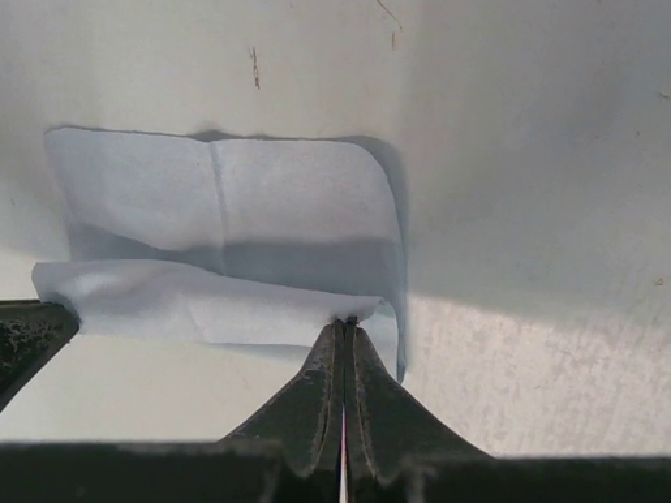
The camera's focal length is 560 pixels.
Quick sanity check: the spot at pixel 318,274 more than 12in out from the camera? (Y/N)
N.
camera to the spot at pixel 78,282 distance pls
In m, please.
0.190m.
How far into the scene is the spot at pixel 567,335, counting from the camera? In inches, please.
5.7in.
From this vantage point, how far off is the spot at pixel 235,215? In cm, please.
17.7cm.
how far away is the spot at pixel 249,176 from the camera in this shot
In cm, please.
16.9cm.
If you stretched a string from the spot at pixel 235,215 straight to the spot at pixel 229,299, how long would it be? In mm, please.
26mm.
